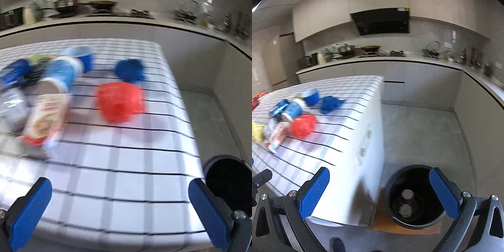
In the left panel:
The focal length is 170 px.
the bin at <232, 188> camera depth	19.3 inches
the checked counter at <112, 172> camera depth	7.6 inches
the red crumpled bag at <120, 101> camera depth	8.3 inches
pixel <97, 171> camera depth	7.6 inches
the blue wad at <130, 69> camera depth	11.9 inches
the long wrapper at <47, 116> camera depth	8.4 inches
